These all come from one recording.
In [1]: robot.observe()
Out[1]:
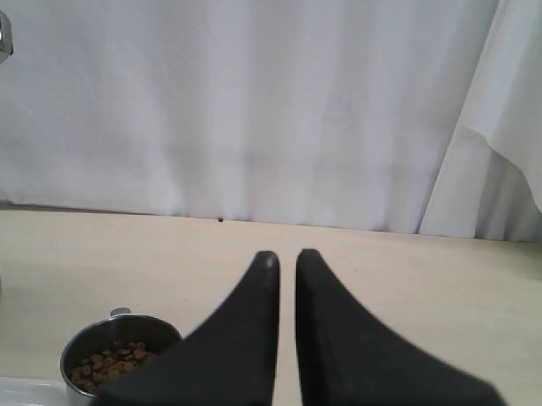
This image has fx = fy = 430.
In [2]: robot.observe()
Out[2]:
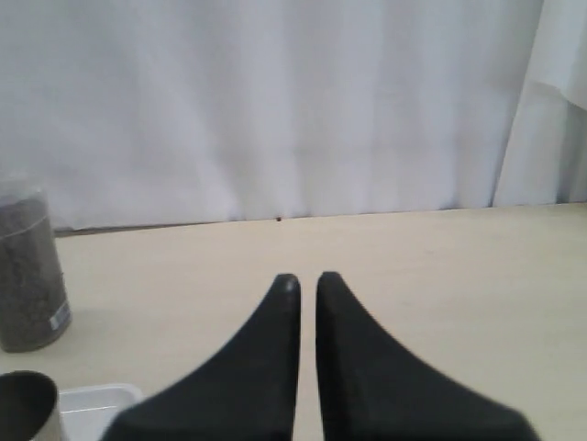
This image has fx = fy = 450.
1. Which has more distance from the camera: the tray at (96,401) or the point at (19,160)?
The point at (19,160).
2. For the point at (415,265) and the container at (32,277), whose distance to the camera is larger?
The point at (415,265).
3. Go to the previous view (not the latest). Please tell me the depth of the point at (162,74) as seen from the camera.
About 63 centimetres.
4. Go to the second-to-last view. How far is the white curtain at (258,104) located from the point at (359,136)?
About 17 centimetres.
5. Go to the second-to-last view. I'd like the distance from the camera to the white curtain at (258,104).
About 65 centimetres.
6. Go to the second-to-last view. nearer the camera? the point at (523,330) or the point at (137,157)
The point at (523,330).
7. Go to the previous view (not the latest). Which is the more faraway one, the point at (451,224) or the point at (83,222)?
The point at (451,224).
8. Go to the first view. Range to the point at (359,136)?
About 69 centimetres.
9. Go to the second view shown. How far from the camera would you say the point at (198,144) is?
About 68 centimetres.
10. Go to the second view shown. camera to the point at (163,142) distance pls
About 67 centimetres.
